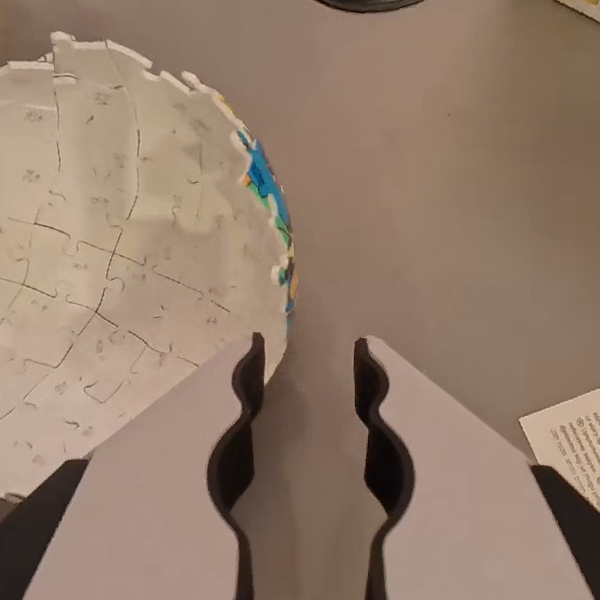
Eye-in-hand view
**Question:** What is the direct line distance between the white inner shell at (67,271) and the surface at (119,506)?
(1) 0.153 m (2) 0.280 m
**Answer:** 1

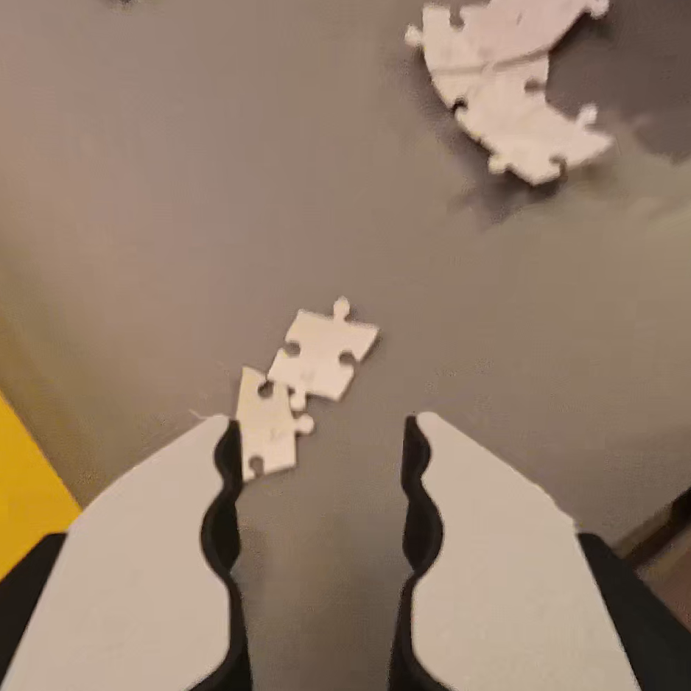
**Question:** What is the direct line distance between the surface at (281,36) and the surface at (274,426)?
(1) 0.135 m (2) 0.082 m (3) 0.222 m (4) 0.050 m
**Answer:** 1

